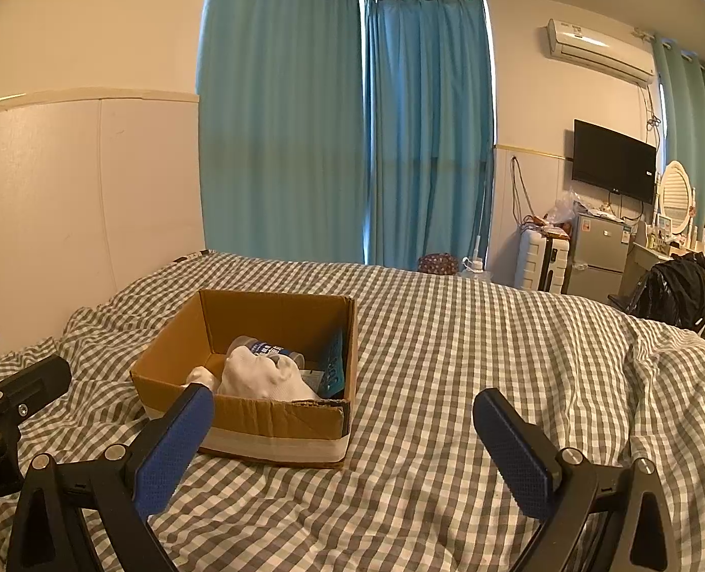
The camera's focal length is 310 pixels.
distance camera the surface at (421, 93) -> 1.96 meters
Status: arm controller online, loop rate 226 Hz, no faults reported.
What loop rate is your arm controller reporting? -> My arm controller is reporting a loop rate of 226 Hz.
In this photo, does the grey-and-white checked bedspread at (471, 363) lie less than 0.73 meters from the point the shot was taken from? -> Yep
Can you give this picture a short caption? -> Open cardboard box on a bed
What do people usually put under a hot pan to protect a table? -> A trivet
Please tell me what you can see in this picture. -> An open cardboard box with a few items inside sits on a checked bedspread between two gripper fingers, with blue-green curtains, a wall-mounted TV, a small fridge and a suitcase in the room behind.
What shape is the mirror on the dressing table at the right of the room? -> Oval
